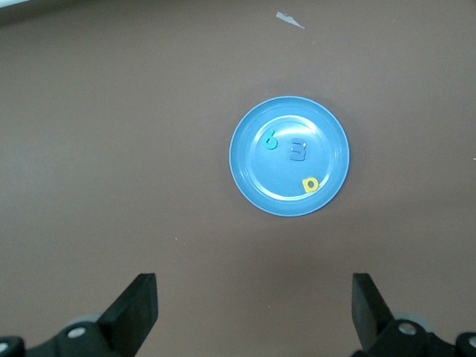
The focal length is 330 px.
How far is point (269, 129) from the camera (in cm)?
56.1
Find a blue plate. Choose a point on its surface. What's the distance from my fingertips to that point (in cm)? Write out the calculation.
Where the fingertips would meet: pixel (255, 280), depth ≈ 16.4 cm
Blue plate: pixel (289, 151), depth ≈ 56.0 cm
Forward = object depth - fingertip depth = 56.0 - 16.4 = 39.6 cm
Right of the fingertips ≈ 3.2 cm
Down from the fingertips ≈ -6.8 cm
Distance = sqrt(forward^2 + right^2 + down^2) = sqrt(39.6^2 + 3.2^2 + (-6.8)^2) = 40.3 cm
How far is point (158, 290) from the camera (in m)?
0.590
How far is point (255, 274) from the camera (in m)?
0.575
